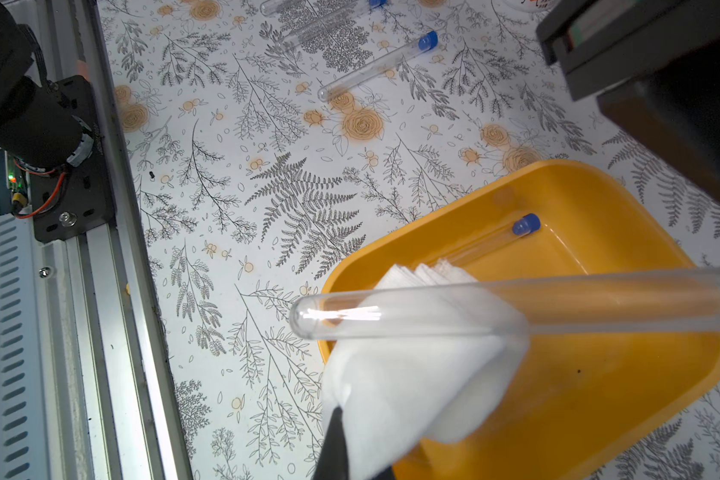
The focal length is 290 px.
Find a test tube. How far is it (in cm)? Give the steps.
Location: (420, 45)
Endpoints: (318, 97), (437, 37)
Span in the image = √((437 - 318)² + (97 - 37)²) = 133 px
Actual span ≈ 15.7 cm
Distance from the camera = focal length · actual span / span in the image = 290 · 15.7 / 133 = 34.2 cm
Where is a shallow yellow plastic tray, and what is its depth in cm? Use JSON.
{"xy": [594, 390], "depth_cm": 21.5}
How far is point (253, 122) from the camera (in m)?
0.323
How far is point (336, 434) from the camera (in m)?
0.080
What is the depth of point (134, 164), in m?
0.309
